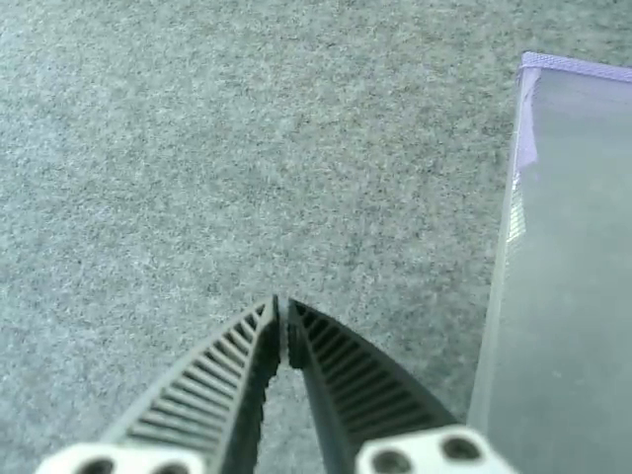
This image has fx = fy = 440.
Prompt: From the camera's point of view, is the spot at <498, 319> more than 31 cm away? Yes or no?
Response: No

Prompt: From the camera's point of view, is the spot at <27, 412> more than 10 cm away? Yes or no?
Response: Yes

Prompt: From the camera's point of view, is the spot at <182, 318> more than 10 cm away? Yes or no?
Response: Yes

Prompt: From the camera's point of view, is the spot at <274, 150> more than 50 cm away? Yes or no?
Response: No

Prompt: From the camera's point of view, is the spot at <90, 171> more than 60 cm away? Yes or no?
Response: No

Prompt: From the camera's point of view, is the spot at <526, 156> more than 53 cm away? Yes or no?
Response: No

